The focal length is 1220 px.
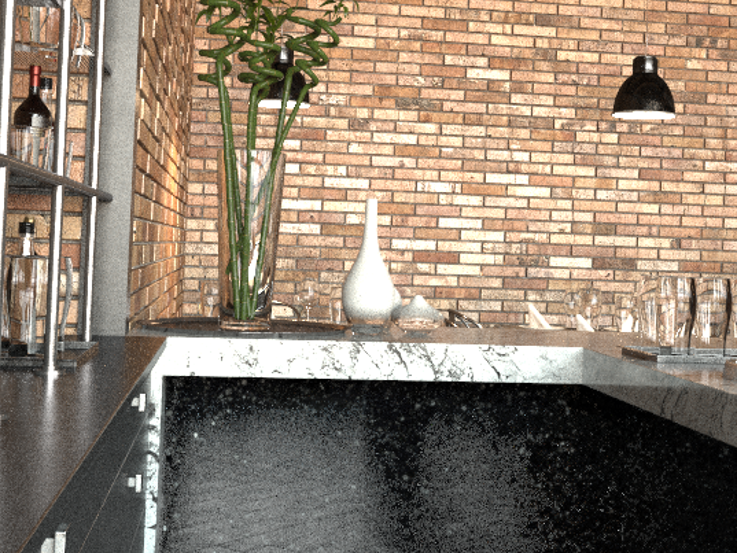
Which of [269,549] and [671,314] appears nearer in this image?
[671,314]

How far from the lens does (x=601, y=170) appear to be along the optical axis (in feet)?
25.0

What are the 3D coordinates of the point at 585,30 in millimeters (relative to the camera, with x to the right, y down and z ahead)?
(1372, -1554, 7581)

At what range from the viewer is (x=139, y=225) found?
3.61 meters

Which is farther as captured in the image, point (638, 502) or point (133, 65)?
point (638, 502)

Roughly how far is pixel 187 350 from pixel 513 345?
88 cm

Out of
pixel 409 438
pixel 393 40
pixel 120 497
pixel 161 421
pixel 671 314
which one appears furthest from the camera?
pixel 393 40

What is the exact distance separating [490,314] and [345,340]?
4362 millimetres

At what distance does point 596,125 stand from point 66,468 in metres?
6.59

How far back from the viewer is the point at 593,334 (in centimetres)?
391

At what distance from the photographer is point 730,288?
10.2 feet

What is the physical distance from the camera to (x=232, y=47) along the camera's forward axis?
3557 millimetres

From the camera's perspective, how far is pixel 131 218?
10.6ft

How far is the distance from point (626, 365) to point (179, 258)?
12.8 ft

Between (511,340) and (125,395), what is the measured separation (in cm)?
169

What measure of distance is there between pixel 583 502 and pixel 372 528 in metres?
0.62

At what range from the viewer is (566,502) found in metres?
3.55

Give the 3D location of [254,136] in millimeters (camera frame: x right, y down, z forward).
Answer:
(-343, -423, 3677)

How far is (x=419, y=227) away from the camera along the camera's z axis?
7518mm

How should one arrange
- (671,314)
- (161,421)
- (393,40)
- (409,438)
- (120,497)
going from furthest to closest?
1. (393,40)
2. (409,438)
3. (161,421)
4. (671,314)
5. (120,497)

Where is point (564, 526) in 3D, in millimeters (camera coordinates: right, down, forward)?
(571, 725, 3552)

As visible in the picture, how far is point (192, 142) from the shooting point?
24.0 ft

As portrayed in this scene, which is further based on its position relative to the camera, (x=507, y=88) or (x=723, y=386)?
(x=507, y=88)
